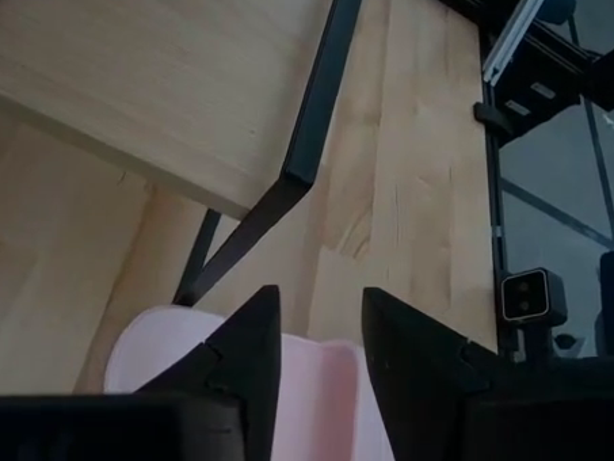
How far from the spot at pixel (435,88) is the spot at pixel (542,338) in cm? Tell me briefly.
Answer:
Around 30.3 centimetres.
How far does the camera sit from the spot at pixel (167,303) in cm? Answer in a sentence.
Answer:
The depth is 28.6 centimetres.
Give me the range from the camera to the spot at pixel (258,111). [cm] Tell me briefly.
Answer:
18.7 centimetres from the camera.
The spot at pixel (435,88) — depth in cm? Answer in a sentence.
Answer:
It's about 53.4 centimetres away.
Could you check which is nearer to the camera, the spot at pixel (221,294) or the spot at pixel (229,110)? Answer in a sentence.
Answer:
The spot at pixel (229,110) is in front.
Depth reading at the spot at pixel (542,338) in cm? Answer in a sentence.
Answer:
It's 39.8 centimetres away.
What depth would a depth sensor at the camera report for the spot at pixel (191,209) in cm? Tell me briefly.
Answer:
Estimated at 31.9 centimetres.
